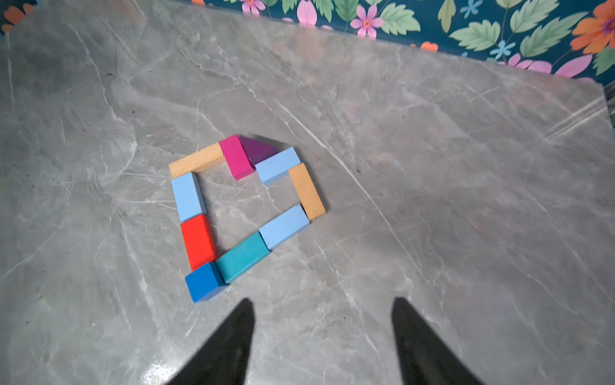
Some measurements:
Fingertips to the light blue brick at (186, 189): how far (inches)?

11 in

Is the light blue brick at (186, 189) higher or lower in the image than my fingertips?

higher

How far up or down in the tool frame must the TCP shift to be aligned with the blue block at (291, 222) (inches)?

down 3 in

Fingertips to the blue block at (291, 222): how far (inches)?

7 in

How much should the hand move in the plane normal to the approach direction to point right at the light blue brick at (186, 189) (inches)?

left 7 in / down 2 in

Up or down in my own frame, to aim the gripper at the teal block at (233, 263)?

down

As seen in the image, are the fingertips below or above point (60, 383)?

above

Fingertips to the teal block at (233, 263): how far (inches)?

8 in

